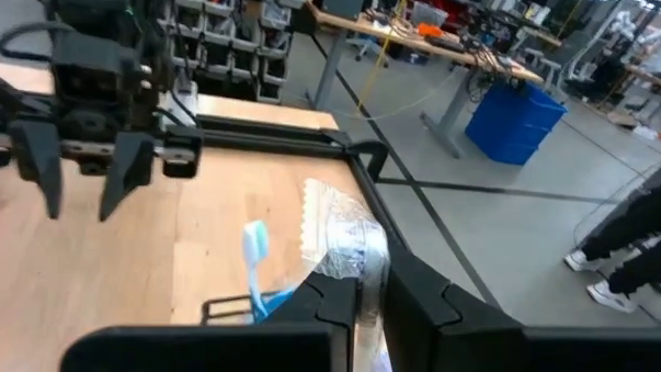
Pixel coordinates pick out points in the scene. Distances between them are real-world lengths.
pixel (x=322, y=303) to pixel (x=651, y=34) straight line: 636 cm
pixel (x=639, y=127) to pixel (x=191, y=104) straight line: 628 cm
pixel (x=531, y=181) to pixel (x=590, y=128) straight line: 247 cm
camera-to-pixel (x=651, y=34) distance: 451 cm
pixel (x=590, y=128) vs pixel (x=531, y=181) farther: pixel (x=590, y=128)
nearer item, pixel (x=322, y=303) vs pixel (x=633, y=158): pixel (x=322, y=303)
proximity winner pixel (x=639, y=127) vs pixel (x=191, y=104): pixel (x=191, y=104)
